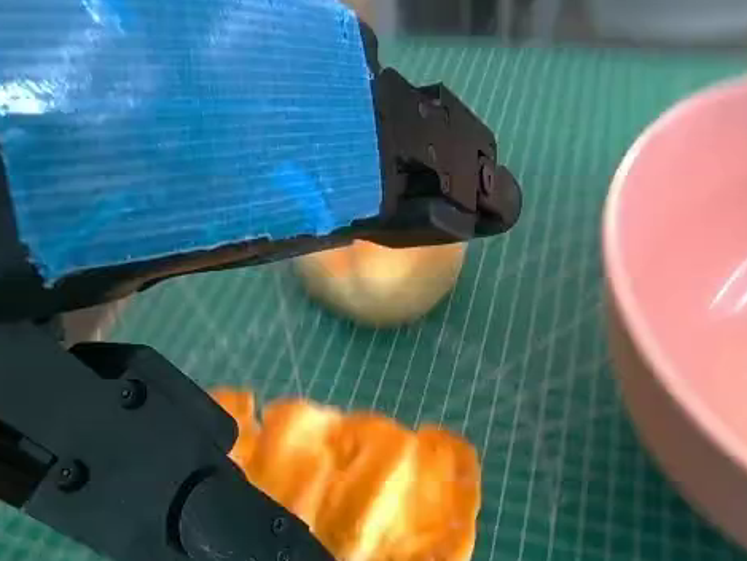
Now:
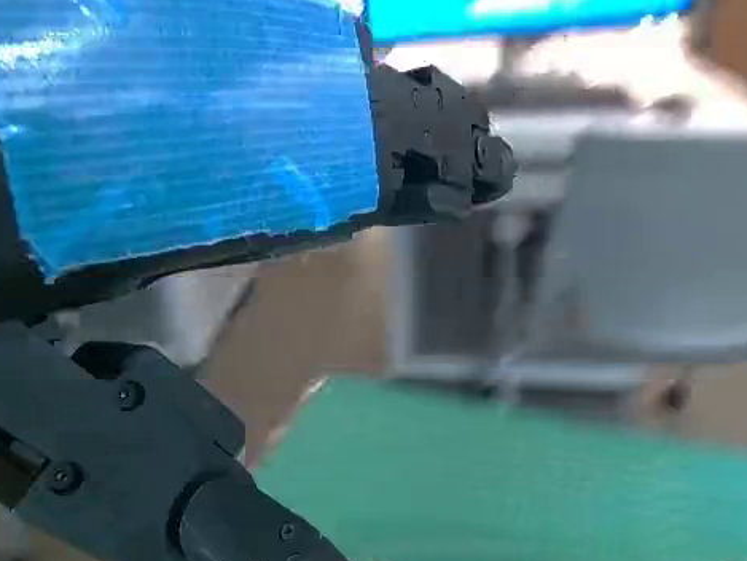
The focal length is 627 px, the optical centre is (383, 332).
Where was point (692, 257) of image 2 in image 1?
out of view
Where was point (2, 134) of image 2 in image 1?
on the gripper
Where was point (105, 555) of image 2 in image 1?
on the gripper
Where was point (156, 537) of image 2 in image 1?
on the gripper
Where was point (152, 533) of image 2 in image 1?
on the gripper
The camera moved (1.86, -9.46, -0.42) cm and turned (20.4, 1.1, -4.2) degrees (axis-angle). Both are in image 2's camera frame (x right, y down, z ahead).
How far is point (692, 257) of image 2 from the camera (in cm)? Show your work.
Match in image 1: out of view, so can't triangulate
Estimated depth ≈ 83.0 cm
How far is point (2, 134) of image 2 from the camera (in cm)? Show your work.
Match in image 1: it moves with the camera, so can't triangulate
Estimated depth ≈ 5.2 cm
